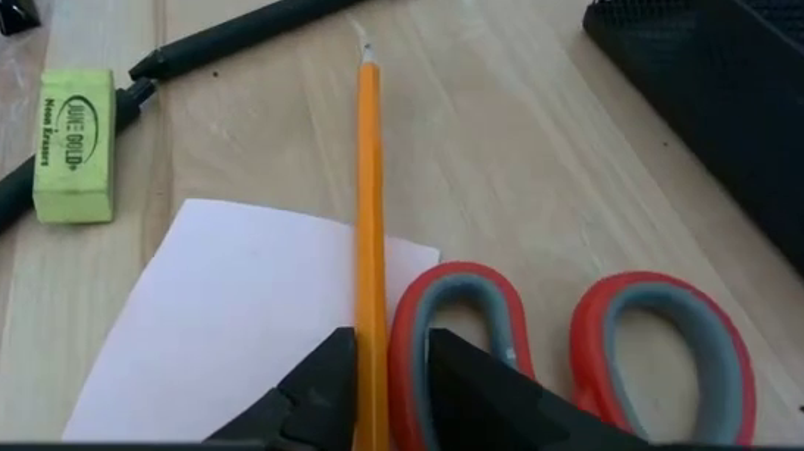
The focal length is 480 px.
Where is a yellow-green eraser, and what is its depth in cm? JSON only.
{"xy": [72, 187], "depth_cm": 13.4}
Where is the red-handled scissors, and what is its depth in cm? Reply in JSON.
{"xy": [468, 282], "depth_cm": 11.4}
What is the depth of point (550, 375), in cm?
11.1
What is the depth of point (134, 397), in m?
0.111
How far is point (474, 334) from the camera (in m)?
0.116
